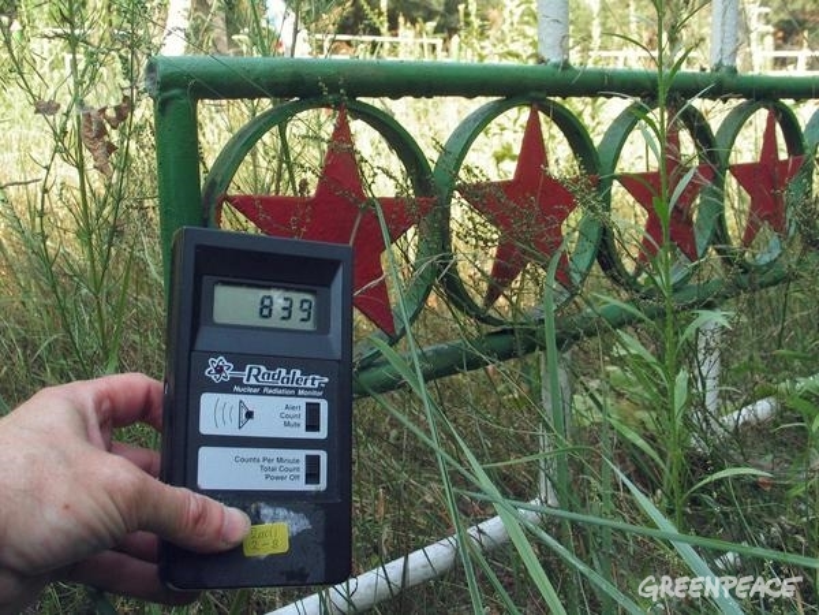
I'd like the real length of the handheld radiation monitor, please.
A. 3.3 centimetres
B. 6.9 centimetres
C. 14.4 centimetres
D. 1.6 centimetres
C
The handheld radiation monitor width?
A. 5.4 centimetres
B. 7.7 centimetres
B
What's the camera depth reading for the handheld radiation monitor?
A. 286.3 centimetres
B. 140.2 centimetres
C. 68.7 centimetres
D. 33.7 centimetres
C
